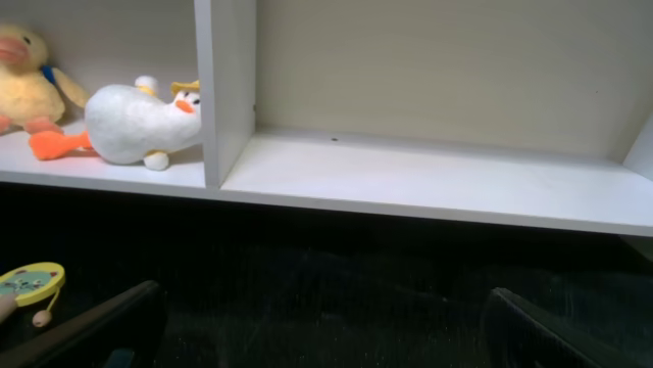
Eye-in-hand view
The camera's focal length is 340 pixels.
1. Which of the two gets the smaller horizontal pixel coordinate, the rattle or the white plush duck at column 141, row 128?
The rattle.
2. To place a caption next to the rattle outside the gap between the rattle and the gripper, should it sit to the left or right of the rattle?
Left.
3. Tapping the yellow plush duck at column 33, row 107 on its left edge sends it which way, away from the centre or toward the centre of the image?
Toward the centre.
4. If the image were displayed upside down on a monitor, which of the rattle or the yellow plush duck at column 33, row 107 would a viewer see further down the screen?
The yellow plush duck.
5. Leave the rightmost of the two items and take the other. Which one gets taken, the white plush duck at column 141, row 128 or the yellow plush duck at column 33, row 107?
The yellow plush duck.
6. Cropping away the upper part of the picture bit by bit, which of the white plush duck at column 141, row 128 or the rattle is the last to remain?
The rattle.
